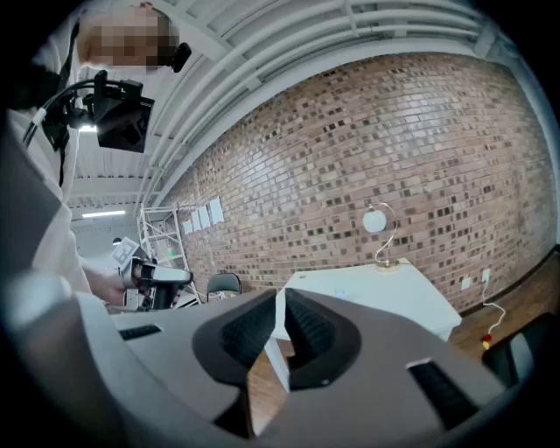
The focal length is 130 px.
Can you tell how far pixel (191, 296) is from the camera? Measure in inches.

83.6 inches

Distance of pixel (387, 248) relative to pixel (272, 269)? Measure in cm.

96.0 centimeters

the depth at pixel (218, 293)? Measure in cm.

170.1 centimeters

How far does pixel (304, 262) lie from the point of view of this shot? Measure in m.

1.038 meters

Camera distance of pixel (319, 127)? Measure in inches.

34.1 inches

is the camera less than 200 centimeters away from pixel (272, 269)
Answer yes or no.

yes

